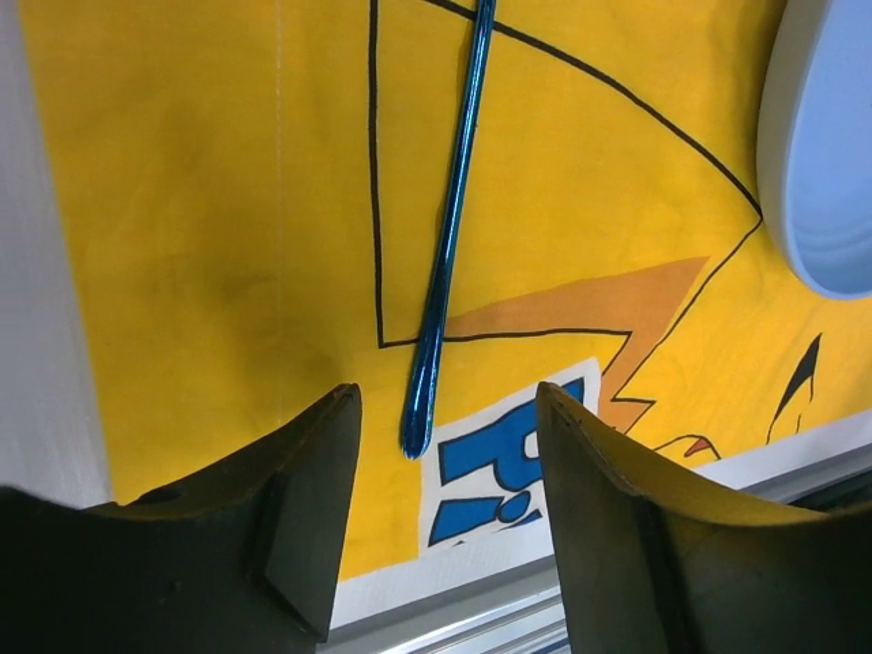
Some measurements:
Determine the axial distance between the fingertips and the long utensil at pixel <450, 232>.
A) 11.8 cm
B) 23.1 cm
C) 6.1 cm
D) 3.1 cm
D) 3.1 cm
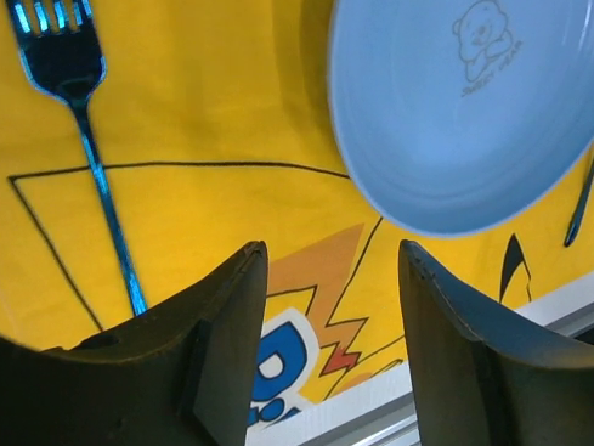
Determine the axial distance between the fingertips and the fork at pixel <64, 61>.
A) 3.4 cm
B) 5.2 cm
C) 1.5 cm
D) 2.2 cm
B) 5.2 cm
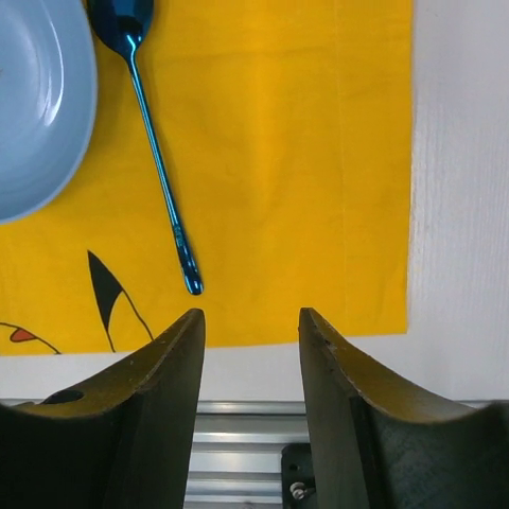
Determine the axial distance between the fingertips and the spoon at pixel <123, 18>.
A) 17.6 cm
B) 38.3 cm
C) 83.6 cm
A) 17.6 cm
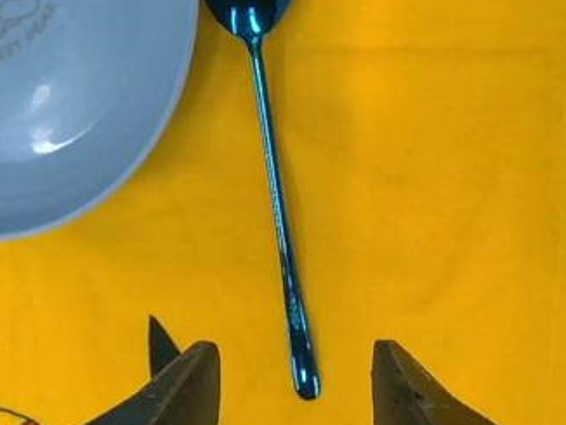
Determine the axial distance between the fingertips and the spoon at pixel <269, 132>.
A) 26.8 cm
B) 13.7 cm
B) 13.7 cm
